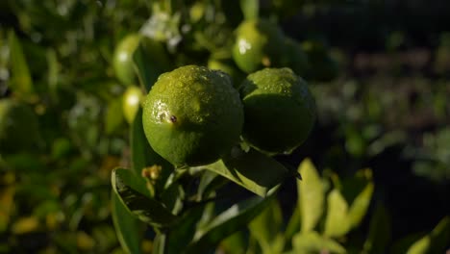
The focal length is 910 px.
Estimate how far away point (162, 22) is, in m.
0.648
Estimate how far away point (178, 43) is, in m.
0.627
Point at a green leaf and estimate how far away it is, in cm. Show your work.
Position in the image: (251, 170)
Edges: (202, 166), (286, 176)
Size in pixels = √((286 − 202)² + (176 − 166)²) = 85 px
Real size ≈ 4.4 cm
Distance = focal length × real size ÷ size in pixels = 910 × 4.4 ÷ 85 = 47.1 cm
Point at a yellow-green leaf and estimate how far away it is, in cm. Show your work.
Position in the image: (310, 195)
Edges: (308, 159), (311, 230)
Size in pixels = √((311 − 308)² + (230 − 159)²) = 71 px
Real size ≈ 5.0 cm
Distance = focal length × real size ÷ size in pixels = 910 × 5.0 ÷ 71 = 64.1 cm
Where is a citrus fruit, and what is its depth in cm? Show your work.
Position in the image: (192, 115)
Edges: (157, 152), (230, 78)
Size in pixels = √((230 − 157)² + (152 − 78)²) = 104 px
Real size ≈ 5.0 cm
Distance = focal length × real size ÷ size in pixels = 910 × 5.0 ÷ 104 = 43.8 cm
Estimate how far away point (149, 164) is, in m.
0.537
